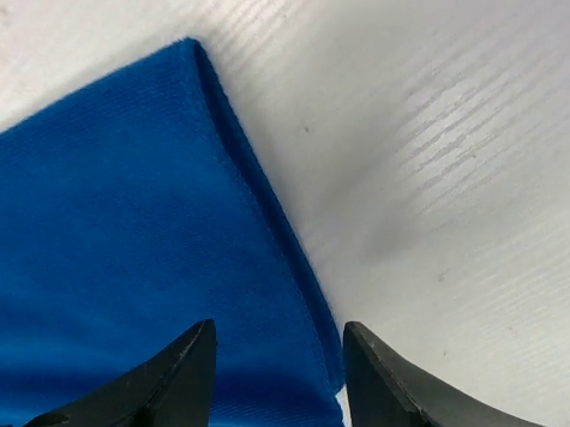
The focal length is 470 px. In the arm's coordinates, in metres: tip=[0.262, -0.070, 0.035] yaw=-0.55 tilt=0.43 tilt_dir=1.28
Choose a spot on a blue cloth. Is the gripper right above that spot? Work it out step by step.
Blue cloth: at (118, 221)
Going straight down, the gripper lands at: (287, 292)
Gap right in the picture ≈ -0.061 m
Gap up in the picture ≈ 0.026 m
Picture right, in the arm's axes = (cos(yaw), sin(yaw)) = (cos(-0.55), sin(-0.55)) = (0.853, -0.523)
Picture up, in the arm's axes = (-sin(yaw), cos(yaw)) = (0.523, 0.853)
Move = gap right · picture right + gap up · picture up = -0.061 · (0.853, -0.523) + 0.026 · (0.523, 0.853) = (-0.038, 0.054) m
Goal = tip + move = (0.262, -0.070) + (-0.038, 0.054) = (0.224, -0.016) m
Distance to move = √((-0.038)² + 0.054²) = 0.066 m
Lined up (within 0.02 m)? 0.066 ≥ 0.02, so no
